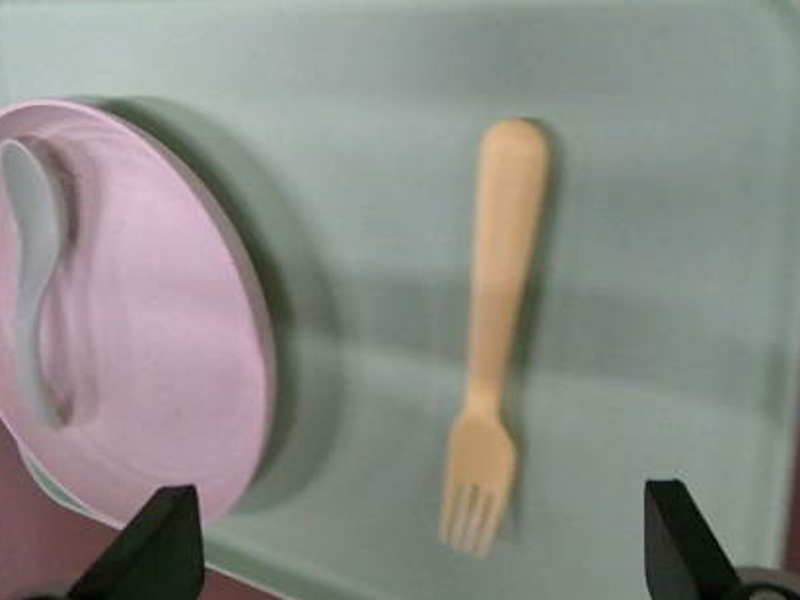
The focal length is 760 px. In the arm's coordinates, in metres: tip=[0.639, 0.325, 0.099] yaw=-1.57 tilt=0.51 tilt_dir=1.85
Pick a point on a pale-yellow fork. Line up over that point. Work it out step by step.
Pale-yellow fork: pixel (495, 336)
Spot straight below the gripper: (578, 336)
Offset right in the picture ≈ -0.028 m
Offset up in the picture ≈ -0.004 m
Picture right, in the arm's axes = (cos(yaw), sin(yaw)) = (cos(-1.57), sin(-1.57)) = (0.001, -1.000)
Picture up, in the arm's axes = (-sin(yaw), cos(yaw)) = (1.000, 0.001)
Move = offset right × picture right + offset up × picture up = -0.028 × (0.001, -1.000) + (-0.004) × (1.000, 0.001) = (-0.004, 0.028) m
Goal = tip + move = (0.639, 0.325) + (-0.004, 0.028) = (0.635, 0.353) m
Distance to move = √((-0.004)² + 0.028²) = 0.028 m
Lined up to begin with (within 0.02 m)? 0.028 ≥ 0.02, so no
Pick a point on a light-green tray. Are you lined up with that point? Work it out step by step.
Light-green tray: pixel (664, 141)
Spot straight below the gripper: (578, 336)
Offset right in the picture ≈ 0.025 m
Offset up in the picture ≈ 0.065 m
Picture right, in the arm's axes = (cos(yaw), sin(yaw)) = (cos(-1.57), sin(-1.57)) = (0.001, -1.000)
Picture up, in the arm's axes = (-sin(yaw), cos(yaw)) = (1.000, 0.001)
Move = offset right × picture right + offset up × picture up = 0.025 × (0.001, -1.000) + 0.065 × (1.000, 0.001) = (0.065, -0.025) m
Goal = tip + move = (0.639, 0.325) + (0.065, -0.025) = (0.704, 0.300) m
Distance to move = √(0.065² + (-0.025)²) = 0.070 m
Lined up (within 0.02 m)? 0.070 ≥ 0.02, so no
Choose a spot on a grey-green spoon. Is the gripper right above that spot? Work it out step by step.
Grey-green spoon: pixel (37, 279)
Spot straight below the gripper: (578, 336)
Offset right in the picture ≈ -0.247 m
Offset up in the picture ≈ -0.009 m (measured in the arm's xy plane; from this camera angle, the point appears above the landing spot)
Picture right, in the arm's axes = (cos(yaw), sin(yaw)) = (cos(-1.57), sin(-1.57)) = (0.001, -1.000)
Picture up, in the arm's axes = (-sin(yaw), cos(yaw)) = (1.000, 0.001)
Move = offset right × picture right + offset up × picture up = -0.247 × (0.001, -1.000) + (-0.009) × (1.000, 0.001) = (-0.009, 0.247) m
Goal = tip + move = (0.639, 0.325) + (-0.009, 0.247) = (0.630, 0.572) m
Distance to move = √((-0.009)² + 0.247²) = 0.247 m
Lined up (within 0.02 m)? 0.247 ≥ 0.02, so no
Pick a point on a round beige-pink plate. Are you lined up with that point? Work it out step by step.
Round beige-pink plate: pixel (160, 336)
Spot straight below the gripper: (578, 336)
Offset right in the picture ≈ -0.194 m
Offset up in the picture ≈ -0.034 m
Picture right, in the arm's axes = (cos(yaw), sin(yaw)) = (cos(-1.57), sin(-1.57)) = (0.001, -1.000)
Picture up, in the arm's axes = (-sin(yaw), cos(yaw)) = (1.000, 0.001)
Move = offset right × picture right + offset up × picture up = -0.194 × (0.001, -1.000) + (-0.034) × (1.000, 0.001) = (-0.034, 0.194) m
Goal = tip + move = (0.639, 0.325) + (-0.034, 0.194) = (0.605, 0.519) m
Distance to move = √((-0.034)² + 0.194²) = 0.197 m
Lined up (within 0.02 m)? 0.197 ≥ 0.02, so no
